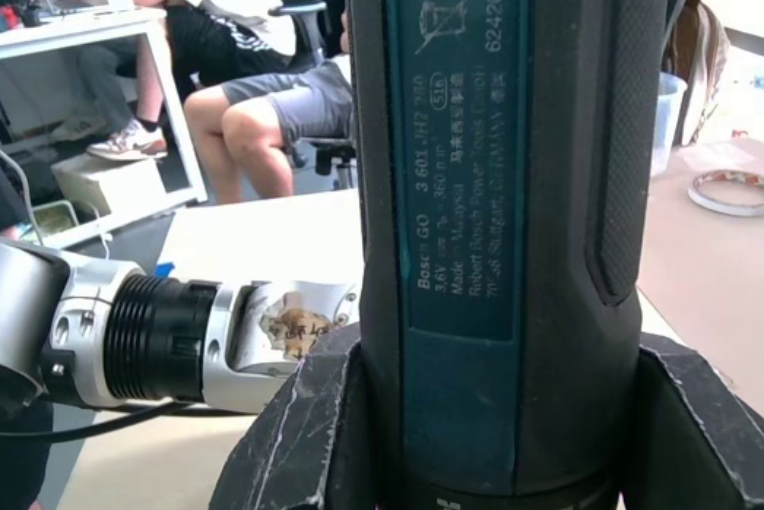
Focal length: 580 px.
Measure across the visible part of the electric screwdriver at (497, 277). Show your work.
Real span ≈ 3.2 cm
Opposite edges: (365, 277), (636, 277)
Span in pixels = 636 - 365 = 271 px
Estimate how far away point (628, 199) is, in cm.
6.5
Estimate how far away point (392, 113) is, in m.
0.063
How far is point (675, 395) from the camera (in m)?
0.069
